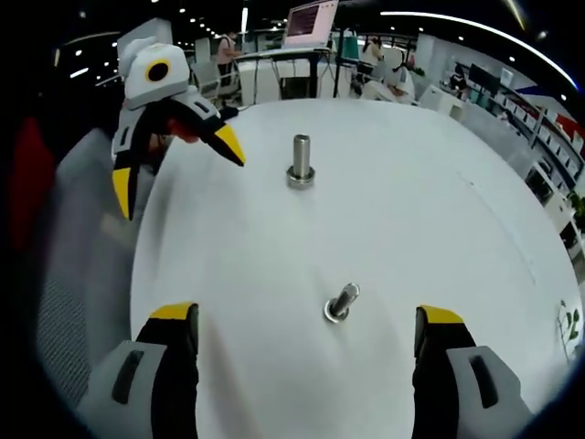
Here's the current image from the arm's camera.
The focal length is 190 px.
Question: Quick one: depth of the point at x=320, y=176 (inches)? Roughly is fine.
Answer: About 10in.

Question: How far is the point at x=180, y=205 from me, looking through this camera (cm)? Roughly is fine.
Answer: About 23cm.

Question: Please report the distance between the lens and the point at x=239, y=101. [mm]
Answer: About 2044mm.

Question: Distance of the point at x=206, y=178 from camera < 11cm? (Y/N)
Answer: N.

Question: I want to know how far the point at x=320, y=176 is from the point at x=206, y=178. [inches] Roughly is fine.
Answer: About 7in.

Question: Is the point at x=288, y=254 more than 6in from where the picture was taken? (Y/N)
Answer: Y.

